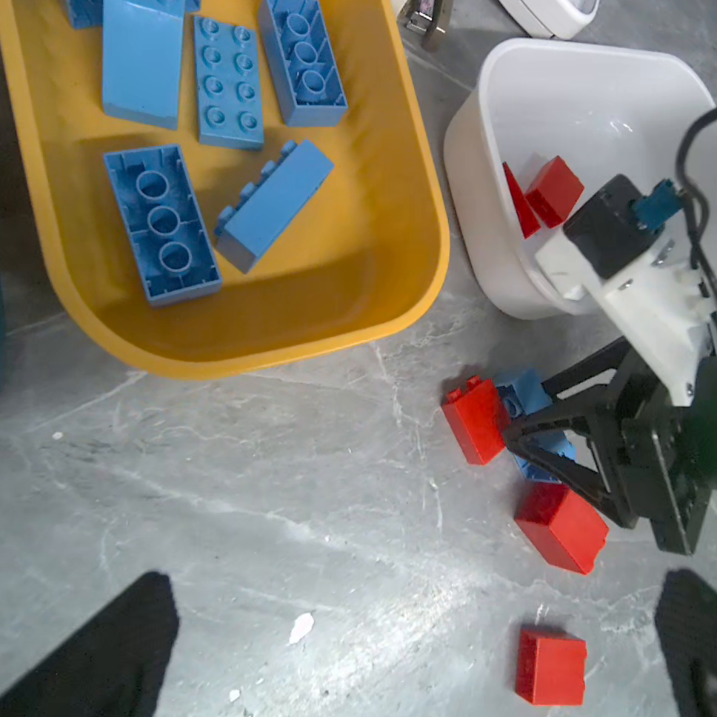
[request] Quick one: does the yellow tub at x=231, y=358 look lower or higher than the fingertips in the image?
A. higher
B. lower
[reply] A
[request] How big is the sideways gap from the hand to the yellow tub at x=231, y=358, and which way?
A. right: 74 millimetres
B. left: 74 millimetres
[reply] B
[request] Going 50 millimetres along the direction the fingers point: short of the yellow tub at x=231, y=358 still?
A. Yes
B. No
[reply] A
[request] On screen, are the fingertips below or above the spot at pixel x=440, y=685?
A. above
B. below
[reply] A
